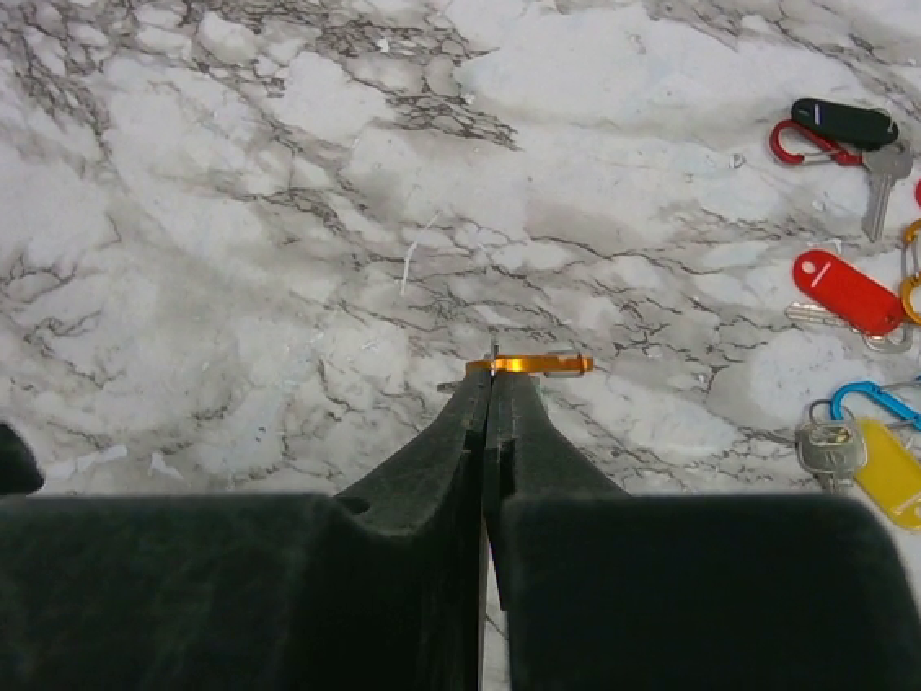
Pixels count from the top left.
The camera is staying still. Which way should the yellow tag at [907, 494] move so it's centred from side to side in the photo?
=> Left.
On the screen, which way vertically is the yellow tag at [907, 494] from the red tag at [824, 276]? Up or down?
=> Down.
If you start at the red clip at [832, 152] and move toward the blue carabiner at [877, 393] in the picture, do you go down or up?
=> Down.
